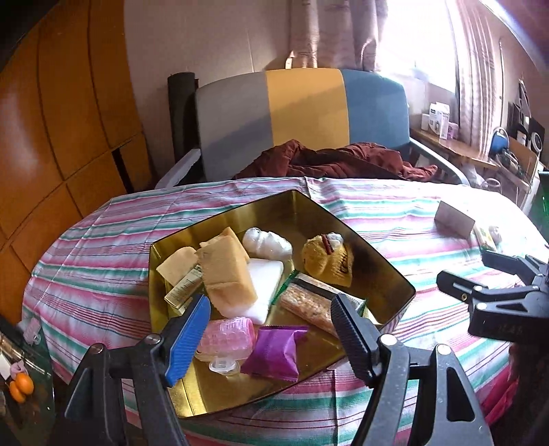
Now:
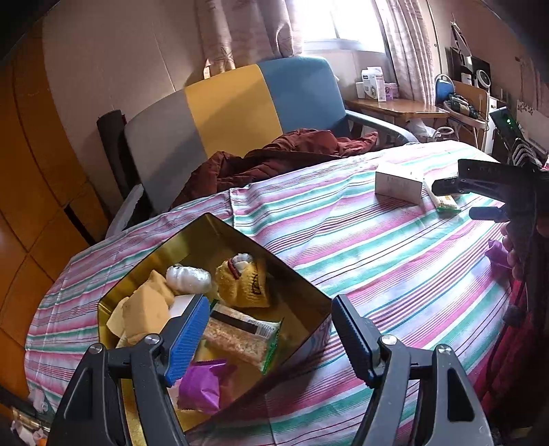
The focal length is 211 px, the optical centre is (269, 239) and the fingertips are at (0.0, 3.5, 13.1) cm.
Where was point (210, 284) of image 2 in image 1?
[290, 255]
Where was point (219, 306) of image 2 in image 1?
[304, 275]
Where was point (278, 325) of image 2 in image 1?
[363, 303]
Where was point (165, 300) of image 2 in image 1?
[244, 258]
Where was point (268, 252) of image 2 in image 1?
[360, 239]
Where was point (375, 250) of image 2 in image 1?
[432, 265]
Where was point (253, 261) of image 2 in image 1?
[343, 242]
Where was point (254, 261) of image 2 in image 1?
[343, 243]
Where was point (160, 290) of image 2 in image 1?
[239, 247]
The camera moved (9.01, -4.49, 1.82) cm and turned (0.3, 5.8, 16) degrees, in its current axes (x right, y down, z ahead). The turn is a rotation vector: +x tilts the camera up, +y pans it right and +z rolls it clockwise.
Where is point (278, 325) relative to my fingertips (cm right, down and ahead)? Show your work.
In image 1: (363, 303)
Lens distortion: too large to triangulate
Estimated depth: about 20.3 cm
Right of the camera: about 0.8 cm
Down from the camera: about 8.7 cm
From the fingertips = (right, down, depth) - fingertips = (0.8, 8.7, 20.3) - (0.0, 3.5, 13.1) = (0.8, 5.2, 7.2) cm
If I closed now, would that point be between the fingertips? no
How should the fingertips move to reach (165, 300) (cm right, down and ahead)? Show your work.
In image 1: (244, 258)
Lens distortion: too large to triangulate
Estimated depth: about 26.3 cm
Right of the camera: about -14.7 cm
Down from the camera: about 8.6 cm
From the fingertips = (right, down, depth) - fingertips = (-14.7, 8.6, 26.3) - (0.0, 3.5, 13.1) = (-14.7, 5.1, 13.2) cm
If I closed now, would that point be between the fingertips? no
